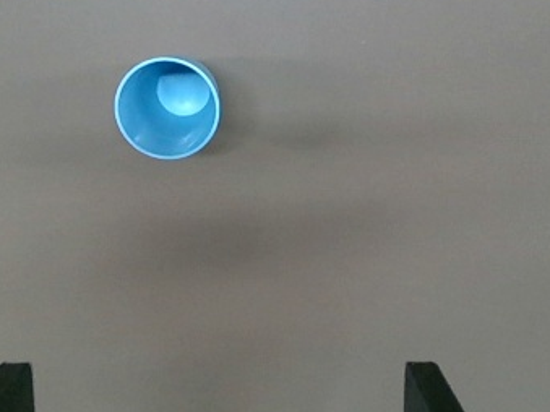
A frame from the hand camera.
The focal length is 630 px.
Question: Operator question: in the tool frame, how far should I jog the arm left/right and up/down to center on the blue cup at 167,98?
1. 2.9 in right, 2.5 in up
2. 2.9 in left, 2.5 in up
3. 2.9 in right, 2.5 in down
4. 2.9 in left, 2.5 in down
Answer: 2. 2.9 in left, 2.5 in up

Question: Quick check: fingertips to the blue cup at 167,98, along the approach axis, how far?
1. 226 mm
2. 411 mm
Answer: 2. 411 mm

